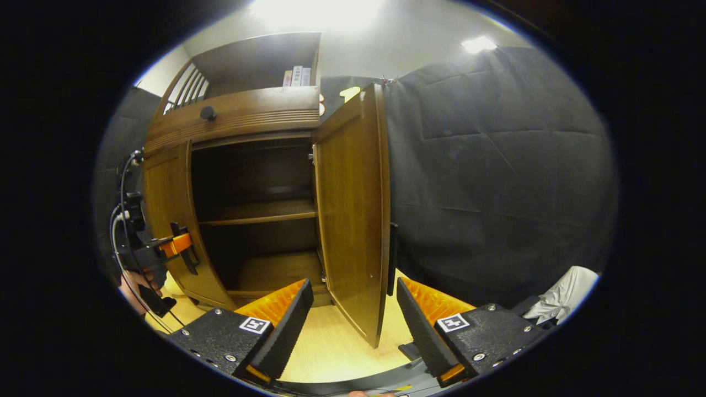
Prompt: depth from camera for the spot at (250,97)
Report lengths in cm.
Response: 29.8 centimeters

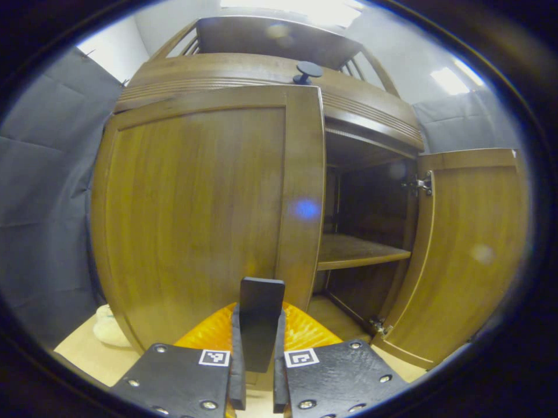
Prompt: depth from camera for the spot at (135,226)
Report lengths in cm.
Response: 12.9 centimeters

